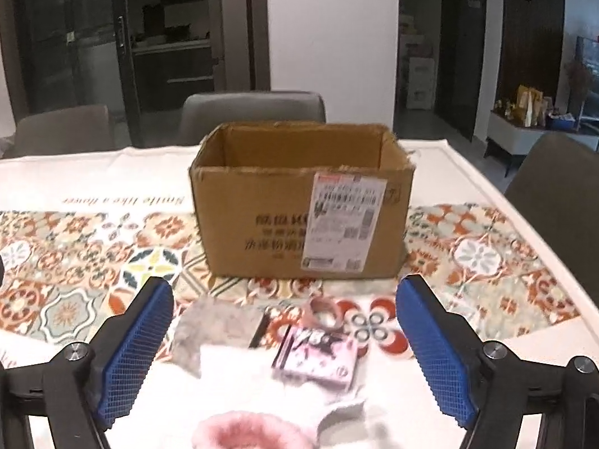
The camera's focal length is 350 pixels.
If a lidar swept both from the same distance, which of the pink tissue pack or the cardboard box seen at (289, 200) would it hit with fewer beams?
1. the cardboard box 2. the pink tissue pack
2
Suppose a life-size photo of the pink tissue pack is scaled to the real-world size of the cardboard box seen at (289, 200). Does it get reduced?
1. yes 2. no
2
